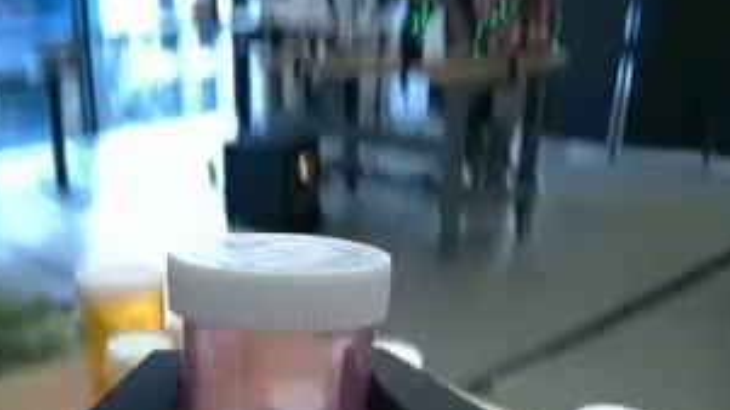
the spot at pixel x=622, y=306 camera range - 3.20 m.
estimated depth of the spot at pixel x=207, y=86 - 4.59 m.
camera-nearest of the spot at pixel x=704, y=141 and the spot at pixel x=352, y=93 - The spot at pixel x=352, y=93.
distance camera to the spot at pixel x=675, y=192 - 4.74 m.
Euclidean the spot at pixel x=704, y=141–the spot at pixel x=546, y=32 - 1.37 m.
